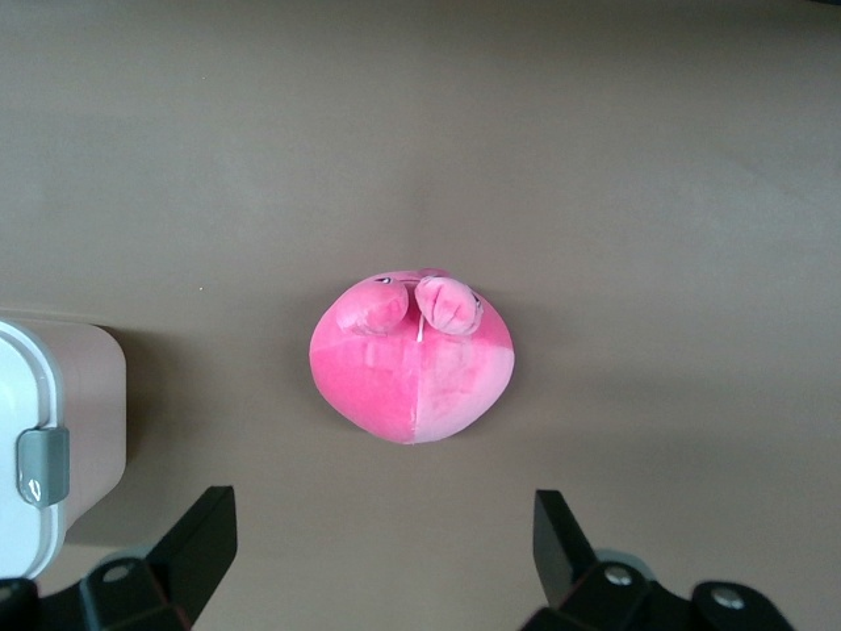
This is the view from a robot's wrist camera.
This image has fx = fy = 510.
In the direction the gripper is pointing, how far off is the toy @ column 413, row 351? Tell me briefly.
24.7 cm or so.
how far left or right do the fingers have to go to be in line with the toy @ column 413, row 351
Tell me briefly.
About 0.5 cm to the right.
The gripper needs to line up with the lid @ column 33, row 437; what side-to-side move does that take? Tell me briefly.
Close to 30.6 cm to the left.
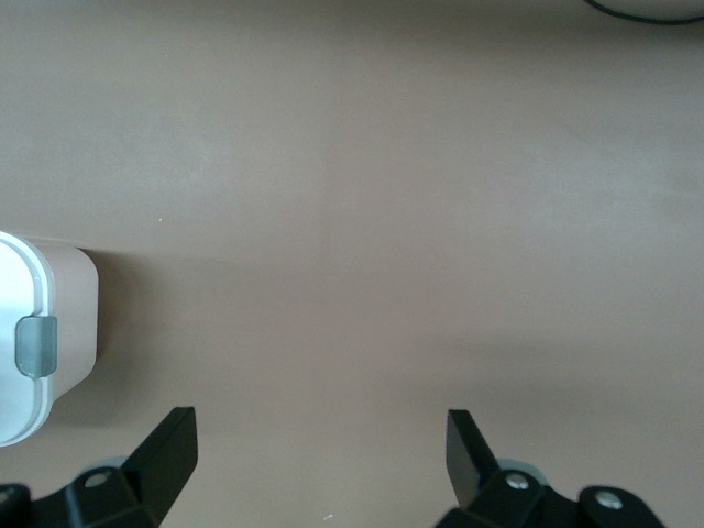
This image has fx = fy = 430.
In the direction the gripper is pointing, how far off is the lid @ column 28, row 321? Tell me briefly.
28.0 cm or so.
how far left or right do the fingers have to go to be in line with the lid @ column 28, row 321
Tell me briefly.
About 33.0 cm to the left.
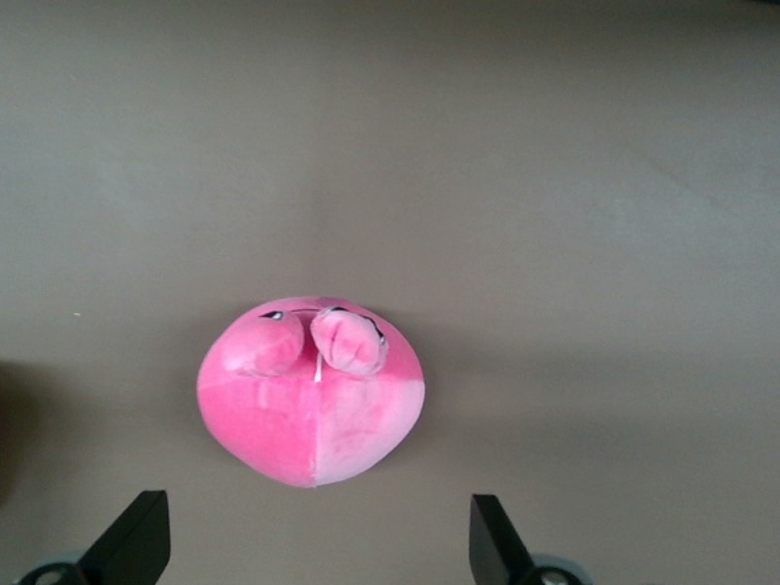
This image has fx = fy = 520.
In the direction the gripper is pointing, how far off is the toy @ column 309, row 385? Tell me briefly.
20.0 cm or so.
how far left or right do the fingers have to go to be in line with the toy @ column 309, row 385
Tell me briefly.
About 2.2 cm to the left.
